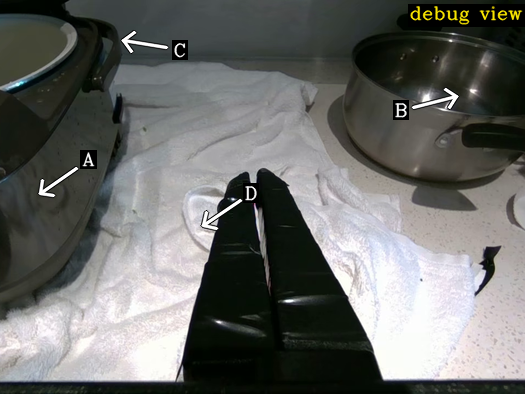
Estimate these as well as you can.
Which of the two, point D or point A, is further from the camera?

point D

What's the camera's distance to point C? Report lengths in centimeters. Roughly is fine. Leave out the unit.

63

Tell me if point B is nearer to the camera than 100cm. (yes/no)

Yes.

